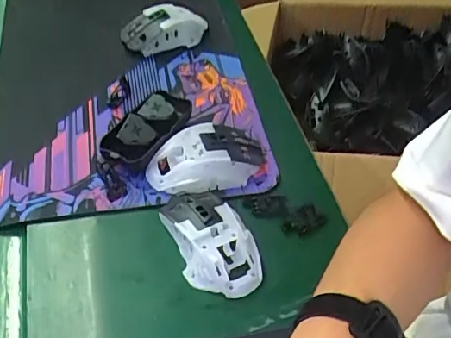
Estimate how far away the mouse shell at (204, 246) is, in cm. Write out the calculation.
Endpoints: (192, 193), (235, 298)
True size ≈ 10.0 cm
Size in pixels = √((235 - 192)² + (298 - 193)²) = 113 px
Focal length ≈ 510 px
Distance = focal length × true size / size in pixels = 510 × 10.0 / 113 = 45.1 cm
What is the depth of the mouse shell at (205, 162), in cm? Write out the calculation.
Endpoints: (145, 170), (264, 157)
True size ≈ 11.9 cm
Size in pixels = √((264 - 145)² + (170 - 157)²) = 120 px
Distance = focal length × true size / size in pixels = 510 × 11.9 / 120 = 50.6 cm
